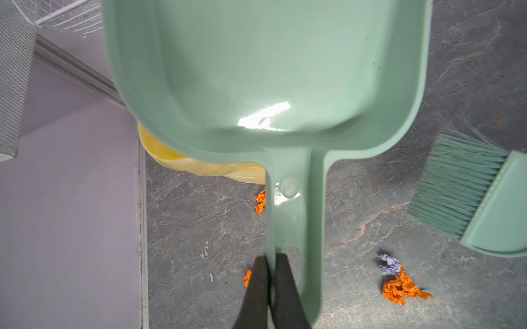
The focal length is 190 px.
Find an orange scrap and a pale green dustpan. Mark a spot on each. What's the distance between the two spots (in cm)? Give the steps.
Orange scrap: pixel (401, 287), depth ≈ 33.1 cm
Pale green dustpan: pixel (282, 85), depth ≈ 10.8 cm
Difference in the image plane ≈ 34.1 cm
Depth difference = 33.1 - 10.8 = 22.3 cm
Straight-line distance = √(difference in the image plane² + depth difference²) = √(34.1² + 22.3²) = 40.7 cm
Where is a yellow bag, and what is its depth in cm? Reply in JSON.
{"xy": [173, 161], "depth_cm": 18.1}
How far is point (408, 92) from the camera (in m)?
0.099
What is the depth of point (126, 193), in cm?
50.3
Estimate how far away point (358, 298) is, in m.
0.346
